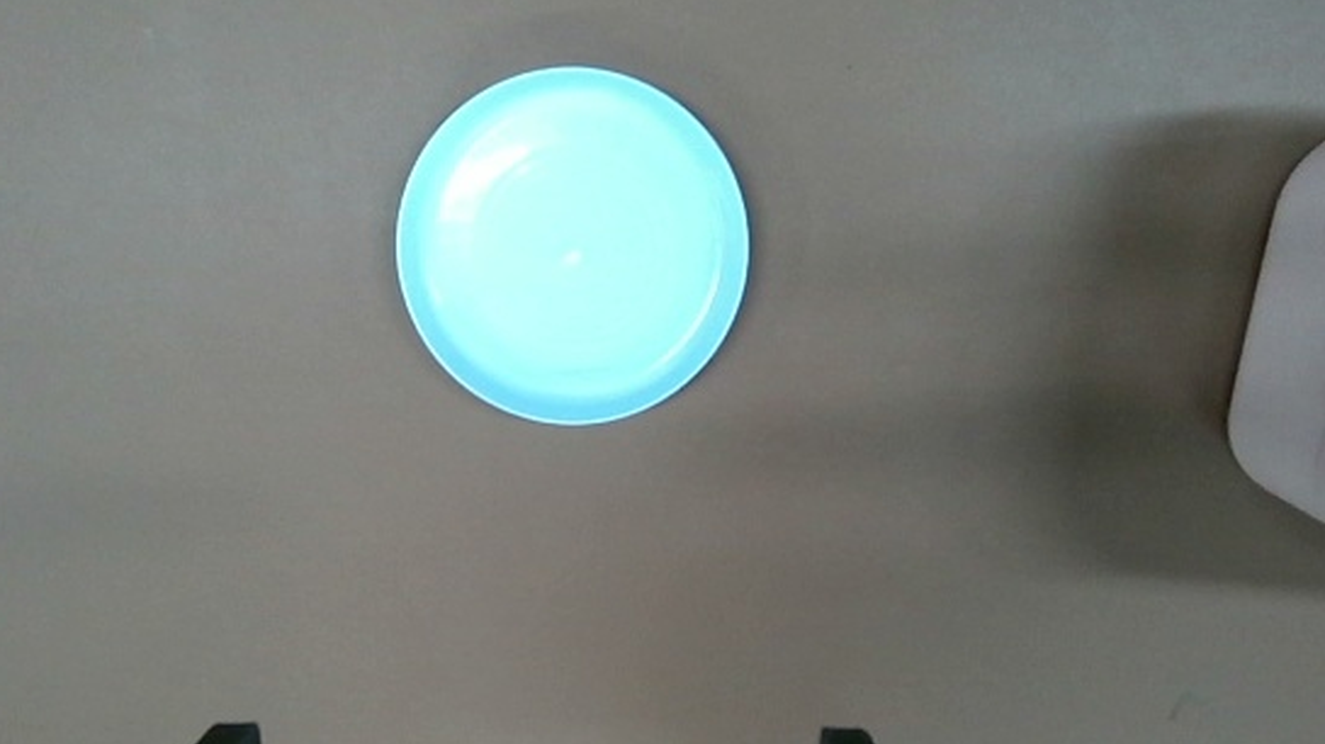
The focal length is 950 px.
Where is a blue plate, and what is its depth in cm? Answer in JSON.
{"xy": [572, 229], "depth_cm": 50.1}
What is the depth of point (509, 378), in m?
0.52
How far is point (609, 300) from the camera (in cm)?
51.0
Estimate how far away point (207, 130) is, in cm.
50.7
